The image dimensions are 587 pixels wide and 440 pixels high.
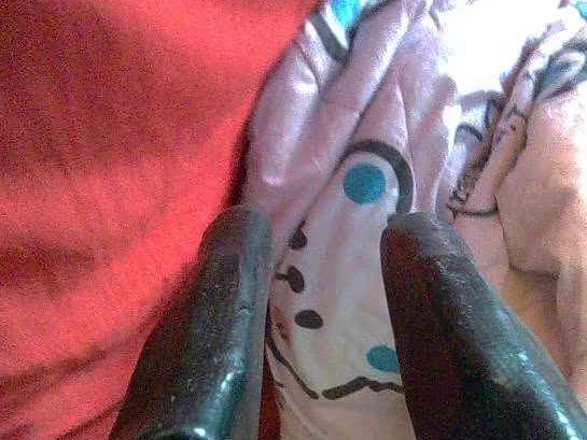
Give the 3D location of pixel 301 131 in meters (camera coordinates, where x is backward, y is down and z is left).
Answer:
(-0.286, -0.058, -0.004)

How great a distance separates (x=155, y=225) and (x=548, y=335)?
21.6 centimetres

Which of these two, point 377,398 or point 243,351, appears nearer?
point 243,351

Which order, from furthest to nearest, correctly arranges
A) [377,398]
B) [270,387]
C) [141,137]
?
[270,387]
[377,398]
[141,137]

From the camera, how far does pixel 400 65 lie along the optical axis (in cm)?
28.2

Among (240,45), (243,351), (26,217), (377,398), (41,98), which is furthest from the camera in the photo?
(377,398)

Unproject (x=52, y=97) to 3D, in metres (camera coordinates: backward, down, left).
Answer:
(-0.105, -0.030, 0.059)

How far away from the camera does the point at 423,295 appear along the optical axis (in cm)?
7.3

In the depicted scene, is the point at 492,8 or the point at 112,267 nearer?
the point at 112,267

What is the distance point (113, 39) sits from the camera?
106 millimetres

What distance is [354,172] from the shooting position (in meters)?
0.288

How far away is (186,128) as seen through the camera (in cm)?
18.0

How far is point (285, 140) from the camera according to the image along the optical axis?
11.29 inches

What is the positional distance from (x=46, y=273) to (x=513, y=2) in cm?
34.8

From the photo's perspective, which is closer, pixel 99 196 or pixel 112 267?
pixel 99 196

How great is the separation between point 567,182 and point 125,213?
221mm

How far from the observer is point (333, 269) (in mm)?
311

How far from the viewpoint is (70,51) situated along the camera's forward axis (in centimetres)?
9.8

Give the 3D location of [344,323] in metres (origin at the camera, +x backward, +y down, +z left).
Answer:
(-0.323, 0.076, -0.036)

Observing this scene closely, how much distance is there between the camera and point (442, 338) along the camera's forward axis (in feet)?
0.212

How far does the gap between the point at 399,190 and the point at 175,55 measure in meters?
0.187

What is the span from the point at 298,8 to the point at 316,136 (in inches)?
3.23

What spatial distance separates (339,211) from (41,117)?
21.1 centimetres
